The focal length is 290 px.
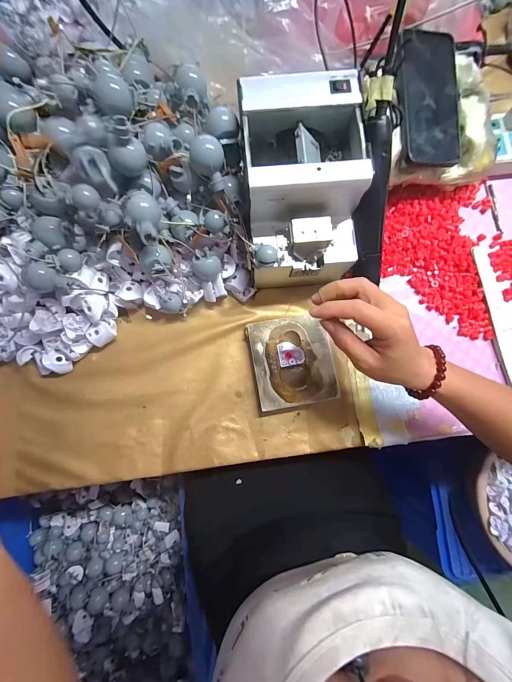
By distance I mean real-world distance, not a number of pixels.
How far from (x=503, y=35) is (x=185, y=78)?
62.3 cm

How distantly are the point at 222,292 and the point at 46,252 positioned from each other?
0.673ft

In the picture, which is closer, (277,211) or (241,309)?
(277,211)

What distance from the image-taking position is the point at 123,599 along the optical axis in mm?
617

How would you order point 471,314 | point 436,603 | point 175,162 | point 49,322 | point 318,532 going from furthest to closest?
point 318,532 > point 471,314 > point 49,322 > point 175,162 > point 436,603

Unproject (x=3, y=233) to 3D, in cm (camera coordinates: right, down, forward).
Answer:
(-30.1, -12.8, 34.0)

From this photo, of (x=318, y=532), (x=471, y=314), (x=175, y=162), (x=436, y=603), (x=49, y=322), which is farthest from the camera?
(x=318, y=532)

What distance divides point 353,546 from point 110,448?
1.447 feet

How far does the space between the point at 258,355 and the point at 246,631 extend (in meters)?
0.26

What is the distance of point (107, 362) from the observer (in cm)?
40.2

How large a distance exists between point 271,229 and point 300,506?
19.42 inches

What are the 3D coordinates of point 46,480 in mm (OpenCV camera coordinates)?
(-278, 185, 379)

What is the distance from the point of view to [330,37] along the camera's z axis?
0.41 m

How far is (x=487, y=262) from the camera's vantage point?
1.389 feet

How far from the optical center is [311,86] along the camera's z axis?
29.7cm

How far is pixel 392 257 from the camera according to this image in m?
0.41

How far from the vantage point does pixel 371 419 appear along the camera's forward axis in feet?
1.29

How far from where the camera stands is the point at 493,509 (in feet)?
2.17

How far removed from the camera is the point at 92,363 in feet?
1.31

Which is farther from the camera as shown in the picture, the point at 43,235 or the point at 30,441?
the point at 30,441

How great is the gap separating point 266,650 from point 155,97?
21.12 inches

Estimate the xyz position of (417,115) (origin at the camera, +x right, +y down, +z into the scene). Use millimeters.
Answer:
(207, -290, 366)

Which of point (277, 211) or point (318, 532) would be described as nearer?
point (277, 211)
